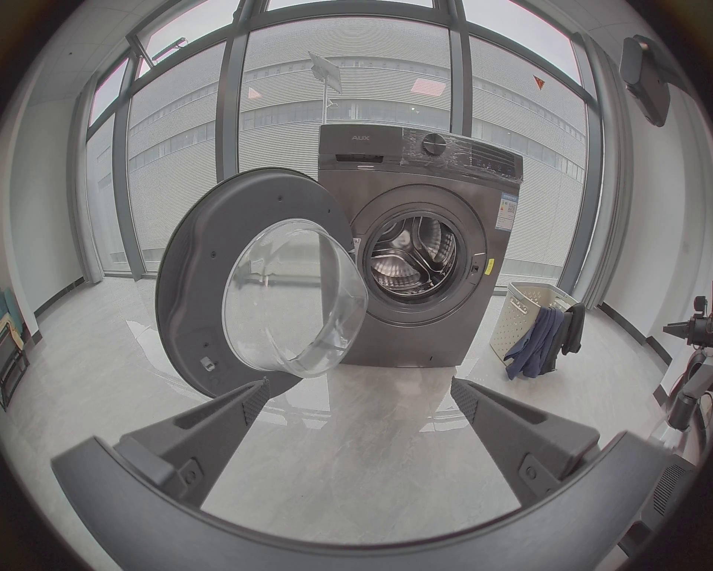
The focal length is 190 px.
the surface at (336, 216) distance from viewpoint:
40.1 cm.
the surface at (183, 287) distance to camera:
18.3 cm.
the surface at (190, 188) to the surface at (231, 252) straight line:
157.7 cm.
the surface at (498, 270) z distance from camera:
54.0 cm.
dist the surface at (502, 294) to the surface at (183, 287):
185.1 cm.
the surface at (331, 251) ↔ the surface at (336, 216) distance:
9.0 cm.
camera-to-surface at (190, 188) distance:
110.0 cm.
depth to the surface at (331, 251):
36.5 cm.
